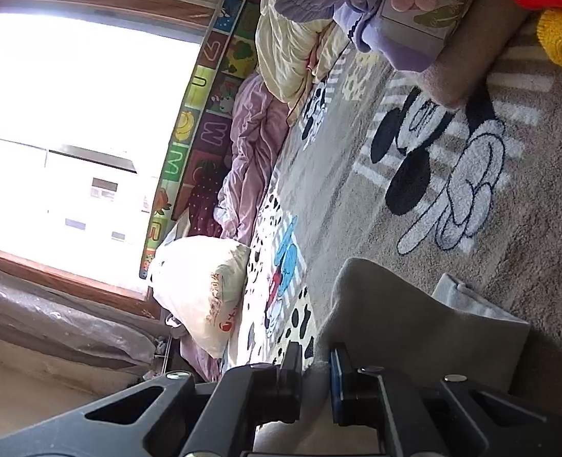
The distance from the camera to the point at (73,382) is 201.4 cm.
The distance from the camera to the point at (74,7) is 135.1 cm.
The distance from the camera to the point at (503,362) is 13.4 cm.
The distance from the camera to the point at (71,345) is 177.2 cm.
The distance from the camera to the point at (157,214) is 165.6 cm.
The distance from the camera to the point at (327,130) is 65.6 cm.
